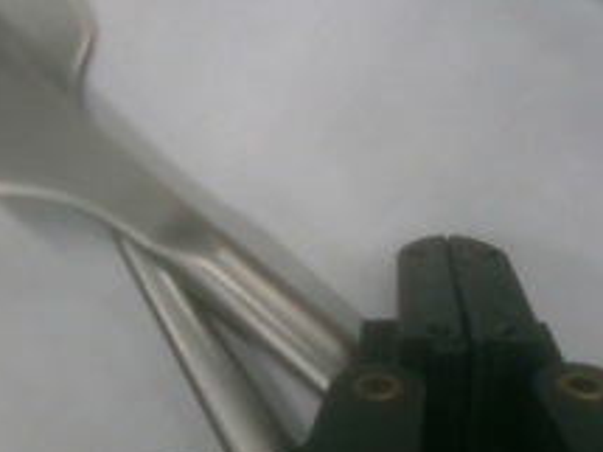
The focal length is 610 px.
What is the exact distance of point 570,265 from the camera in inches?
4.14

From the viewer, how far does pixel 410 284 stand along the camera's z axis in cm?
8.2

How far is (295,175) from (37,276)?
0.051 metres

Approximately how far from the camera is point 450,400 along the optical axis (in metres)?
0.070

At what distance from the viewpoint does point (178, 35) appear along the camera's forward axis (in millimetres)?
123

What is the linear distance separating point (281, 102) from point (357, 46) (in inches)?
0.71

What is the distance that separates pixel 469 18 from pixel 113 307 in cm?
8.6

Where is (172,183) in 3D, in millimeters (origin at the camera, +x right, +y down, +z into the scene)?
(-23, -8, 119)

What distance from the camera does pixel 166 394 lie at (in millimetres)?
111

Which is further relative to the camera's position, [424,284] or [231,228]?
[231,228]

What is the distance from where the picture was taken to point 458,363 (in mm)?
69

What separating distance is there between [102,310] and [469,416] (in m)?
0.074

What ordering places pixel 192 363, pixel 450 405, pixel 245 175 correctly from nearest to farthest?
pixel 450 405 → pixel 192 363 → pixel 245 175

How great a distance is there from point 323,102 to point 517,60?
0.123 feet

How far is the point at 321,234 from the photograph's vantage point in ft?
0.371

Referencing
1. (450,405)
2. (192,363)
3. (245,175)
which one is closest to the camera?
(450,405)

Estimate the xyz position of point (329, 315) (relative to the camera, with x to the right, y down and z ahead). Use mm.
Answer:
(5, 14, 94)

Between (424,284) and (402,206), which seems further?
(402,206)

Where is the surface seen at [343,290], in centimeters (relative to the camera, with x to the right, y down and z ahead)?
(0.8, 1.1, 10.8)

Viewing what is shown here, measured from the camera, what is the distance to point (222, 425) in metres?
0.092

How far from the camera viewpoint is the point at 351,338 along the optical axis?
0.300ft

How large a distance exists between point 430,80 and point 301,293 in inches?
1.86
